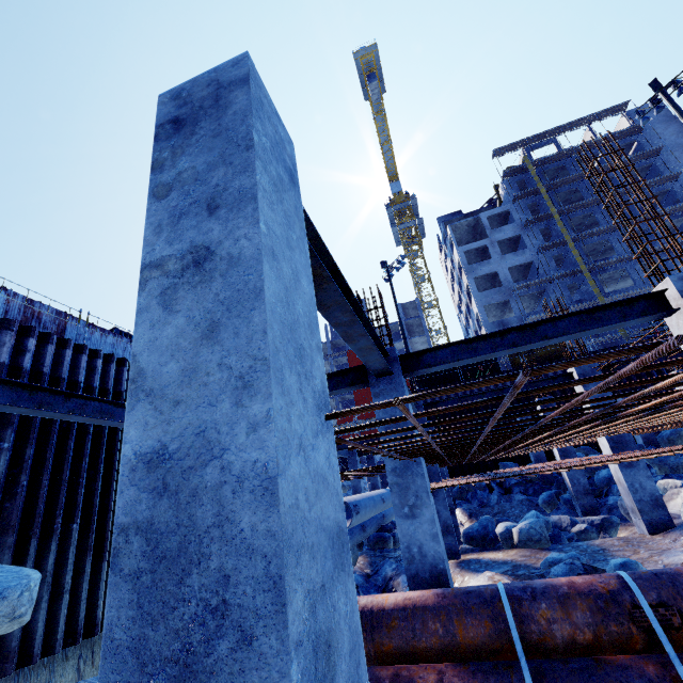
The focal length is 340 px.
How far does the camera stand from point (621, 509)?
11258 mm

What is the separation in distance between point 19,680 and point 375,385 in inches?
247

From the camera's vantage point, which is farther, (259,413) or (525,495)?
(525,495)

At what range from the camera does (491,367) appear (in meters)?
23.4

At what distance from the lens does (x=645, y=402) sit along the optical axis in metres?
3.09

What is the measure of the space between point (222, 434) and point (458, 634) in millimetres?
4226

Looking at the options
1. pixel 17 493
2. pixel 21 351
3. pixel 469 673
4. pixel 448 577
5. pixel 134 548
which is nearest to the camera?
pixel 134 548

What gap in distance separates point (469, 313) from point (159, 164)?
5009cm

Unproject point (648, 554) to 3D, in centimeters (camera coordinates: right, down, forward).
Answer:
(613, 425, 682)

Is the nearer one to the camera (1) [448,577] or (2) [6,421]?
(1) [448,577]

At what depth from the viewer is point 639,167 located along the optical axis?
4006cm

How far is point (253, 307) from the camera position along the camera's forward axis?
4.14 ft

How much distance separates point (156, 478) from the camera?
1138mm

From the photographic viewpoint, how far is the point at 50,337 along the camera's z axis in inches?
392

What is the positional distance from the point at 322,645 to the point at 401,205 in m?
66.1

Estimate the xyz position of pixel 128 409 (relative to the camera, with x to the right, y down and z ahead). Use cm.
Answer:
(-80, 25, 128)

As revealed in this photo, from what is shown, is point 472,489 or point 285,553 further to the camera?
point 472,489

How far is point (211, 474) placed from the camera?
1082 mm

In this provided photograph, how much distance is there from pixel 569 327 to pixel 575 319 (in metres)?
0.17

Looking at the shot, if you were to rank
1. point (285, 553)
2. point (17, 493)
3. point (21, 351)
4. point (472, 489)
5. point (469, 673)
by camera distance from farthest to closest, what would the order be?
point (472, 489) > point (21, 351) > point (17, 493) > point (469, 673) > point (285, 553)

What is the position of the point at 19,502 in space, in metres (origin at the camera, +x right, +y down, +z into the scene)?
(-7.80, 3.89, 8.28)

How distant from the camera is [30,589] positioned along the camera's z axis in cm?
495

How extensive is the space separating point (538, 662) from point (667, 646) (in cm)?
114
